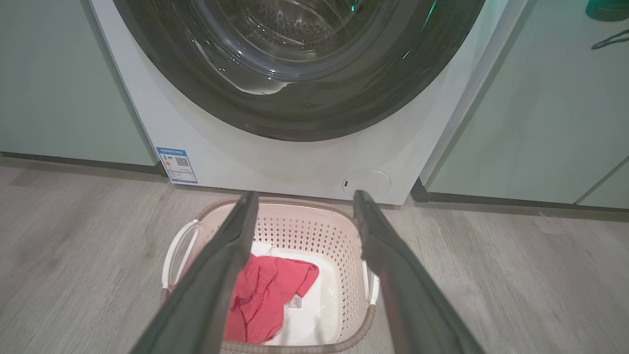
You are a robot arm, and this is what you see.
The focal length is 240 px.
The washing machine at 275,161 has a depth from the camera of twenty-one inches.
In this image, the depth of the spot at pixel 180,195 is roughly twenty-five inches.
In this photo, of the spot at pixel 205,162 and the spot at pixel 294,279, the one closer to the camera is the spot at pixel 294,279.
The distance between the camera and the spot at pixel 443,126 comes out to eighteen inches.
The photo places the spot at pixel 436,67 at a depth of thirteen inches.
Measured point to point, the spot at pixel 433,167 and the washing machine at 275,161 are fourteen inches apart.
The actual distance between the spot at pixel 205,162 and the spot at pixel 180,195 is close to six inches.
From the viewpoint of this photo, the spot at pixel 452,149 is nineteen inches away.
